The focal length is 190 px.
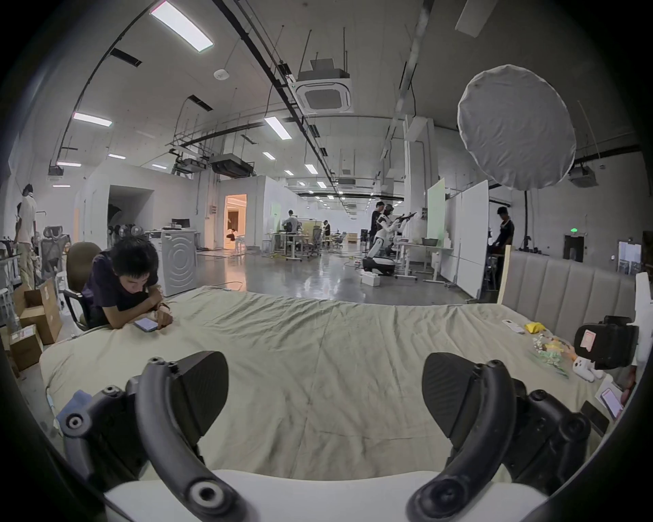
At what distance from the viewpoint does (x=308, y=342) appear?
609 mm

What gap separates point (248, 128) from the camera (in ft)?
13.459

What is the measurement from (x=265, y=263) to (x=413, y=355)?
15.588ft

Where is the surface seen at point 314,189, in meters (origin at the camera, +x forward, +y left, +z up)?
(7.708, 0.505, 3.022)

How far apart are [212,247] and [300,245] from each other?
365.6 cm

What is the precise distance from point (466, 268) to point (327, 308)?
2.937 m

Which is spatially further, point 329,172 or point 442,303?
point 329,172

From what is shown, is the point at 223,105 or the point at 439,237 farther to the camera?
the point at 223,105

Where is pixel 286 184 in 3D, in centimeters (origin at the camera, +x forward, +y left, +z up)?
(767.8, 170.6, 327.0)

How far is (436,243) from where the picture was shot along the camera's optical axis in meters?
3.511

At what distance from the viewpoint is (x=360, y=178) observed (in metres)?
7.467

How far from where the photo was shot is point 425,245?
3.638m

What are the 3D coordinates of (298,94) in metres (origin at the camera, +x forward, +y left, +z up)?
(2.468, 0.478, 2.858)

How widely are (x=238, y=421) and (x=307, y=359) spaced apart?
0.275 m

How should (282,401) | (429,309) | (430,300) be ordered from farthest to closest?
1. (430,300)
2. (429,309)
3. (282,401)

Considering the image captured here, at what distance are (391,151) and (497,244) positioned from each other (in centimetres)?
513.7

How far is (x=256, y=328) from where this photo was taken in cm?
67.5

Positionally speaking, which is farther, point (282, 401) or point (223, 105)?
point (223, 105)

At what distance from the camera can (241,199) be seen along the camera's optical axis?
23.058ft

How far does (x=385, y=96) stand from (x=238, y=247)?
666.8cm

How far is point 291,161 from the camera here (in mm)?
7220

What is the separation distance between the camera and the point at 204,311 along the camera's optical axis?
29.49 inches

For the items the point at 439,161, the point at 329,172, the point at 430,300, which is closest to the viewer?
the point at 430,300
